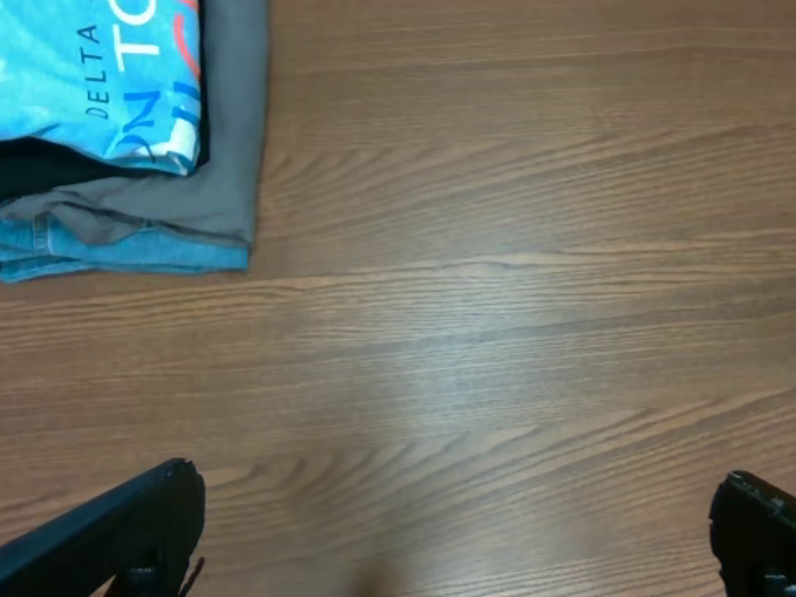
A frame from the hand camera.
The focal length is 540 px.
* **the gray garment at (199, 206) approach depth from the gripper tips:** 36.2cm
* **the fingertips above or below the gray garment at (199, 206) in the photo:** below
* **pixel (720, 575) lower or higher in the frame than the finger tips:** lower
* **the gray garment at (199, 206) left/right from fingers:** 21.7cm to the left
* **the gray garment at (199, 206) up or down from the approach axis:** down
